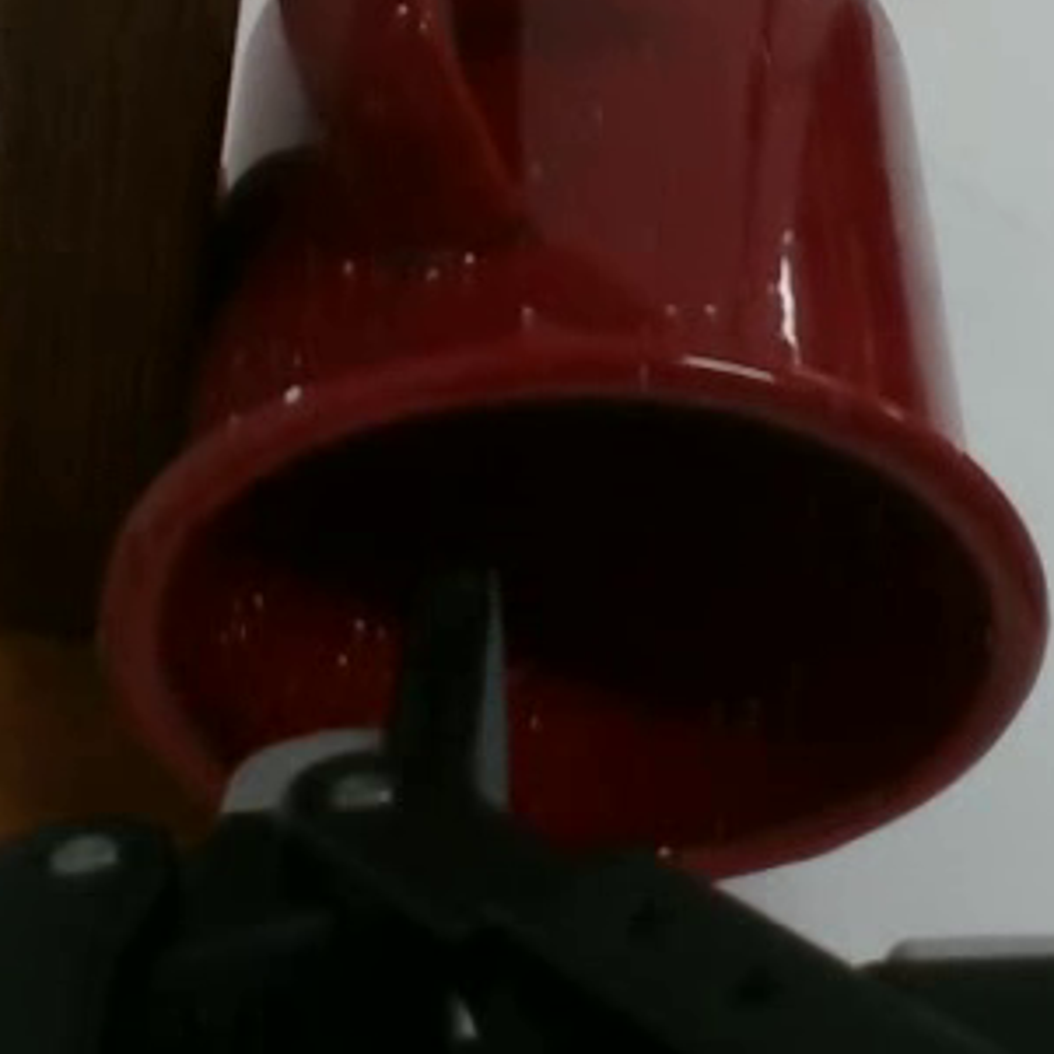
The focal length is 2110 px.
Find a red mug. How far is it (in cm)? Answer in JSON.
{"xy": [579, 309], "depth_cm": 19.5}
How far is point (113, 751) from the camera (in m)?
0.280
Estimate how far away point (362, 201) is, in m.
0.204
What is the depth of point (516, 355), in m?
0.192
